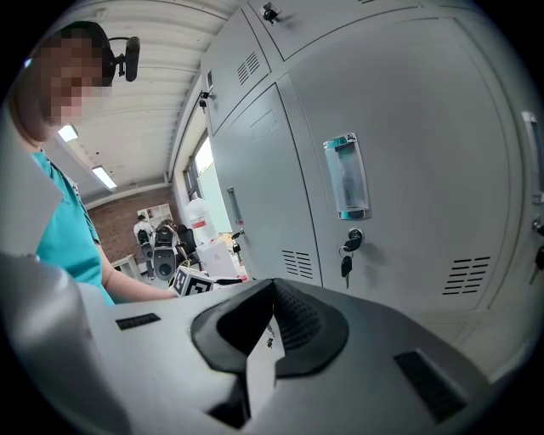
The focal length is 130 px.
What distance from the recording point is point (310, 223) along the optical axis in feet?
0.678

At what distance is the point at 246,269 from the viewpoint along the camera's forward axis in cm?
42.3

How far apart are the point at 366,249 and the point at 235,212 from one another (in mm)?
317

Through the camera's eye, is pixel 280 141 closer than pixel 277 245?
Yes

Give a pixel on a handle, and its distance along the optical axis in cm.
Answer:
[347,174], 14.6 cm

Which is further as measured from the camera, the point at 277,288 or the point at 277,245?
the point at 277,245

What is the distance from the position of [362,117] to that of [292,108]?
105mm

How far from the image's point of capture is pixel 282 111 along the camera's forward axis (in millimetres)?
176

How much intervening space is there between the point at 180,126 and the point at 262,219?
2441 mm

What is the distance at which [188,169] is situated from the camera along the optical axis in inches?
120.20

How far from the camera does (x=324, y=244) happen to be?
199mm

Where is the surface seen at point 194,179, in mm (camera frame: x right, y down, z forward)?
(-1891, -883, 2729)

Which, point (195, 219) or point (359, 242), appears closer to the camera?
point (359, 242)

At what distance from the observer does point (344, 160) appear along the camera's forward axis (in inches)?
5.60

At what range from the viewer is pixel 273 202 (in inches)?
9.83

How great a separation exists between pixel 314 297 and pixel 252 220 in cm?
25.8

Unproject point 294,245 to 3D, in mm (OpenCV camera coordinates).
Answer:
(42, 56, 245)

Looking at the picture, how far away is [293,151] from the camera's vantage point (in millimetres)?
188
